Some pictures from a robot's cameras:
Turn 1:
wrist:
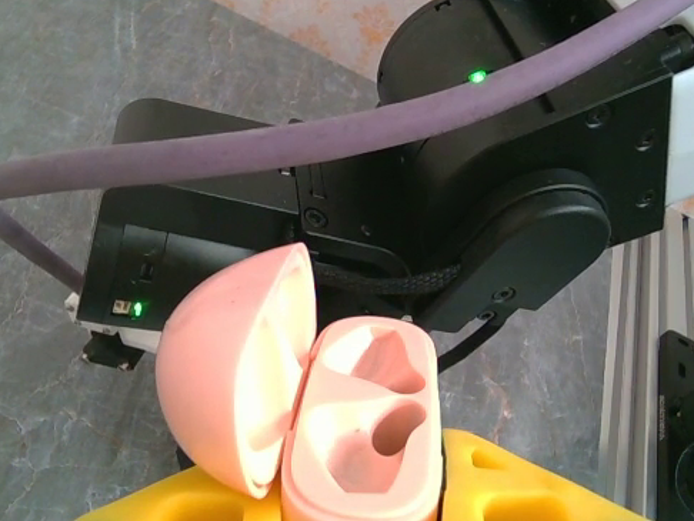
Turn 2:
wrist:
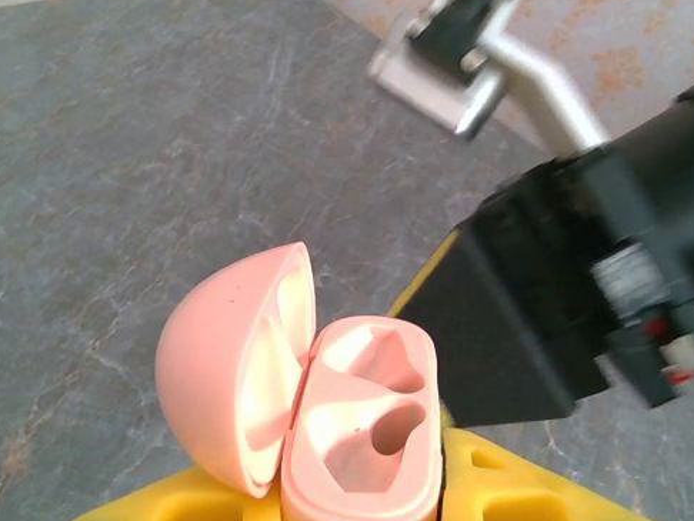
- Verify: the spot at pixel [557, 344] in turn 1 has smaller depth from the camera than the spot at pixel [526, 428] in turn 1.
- No
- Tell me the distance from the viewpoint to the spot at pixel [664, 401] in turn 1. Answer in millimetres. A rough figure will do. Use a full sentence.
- The distance from the camera to the spot at pixel [664, 401] in turn 1 comes out to 458 millimetres.
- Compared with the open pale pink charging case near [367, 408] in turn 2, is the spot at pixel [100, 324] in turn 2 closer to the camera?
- No
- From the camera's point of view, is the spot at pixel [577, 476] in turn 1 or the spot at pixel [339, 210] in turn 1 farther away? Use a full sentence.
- Comparing how far the spot at pixel [339, 210] in turn 1 and the spot at pixel [577, 476] in turn 1 are from the camera, the farther is the spot at pixel [577, 476] in turn 1.
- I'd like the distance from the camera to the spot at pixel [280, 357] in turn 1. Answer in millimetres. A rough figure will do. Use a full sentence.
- In camera coordinates, the spot at pixel [280, 357] in turn 1 has a depth of 79 millimetres.
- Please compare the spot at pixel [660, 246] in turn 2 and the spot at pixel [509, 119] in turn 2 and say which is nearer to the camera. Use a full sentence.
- Between the spot at pixel [509, 119] in turn 2 and the spot at pixel [660, 246] in turn 2, the nearer to the camera turns out to be the spot at pixel [660, 246] in turn 2.
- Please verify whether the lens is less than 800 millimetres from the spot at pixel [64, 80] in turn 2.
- Yes
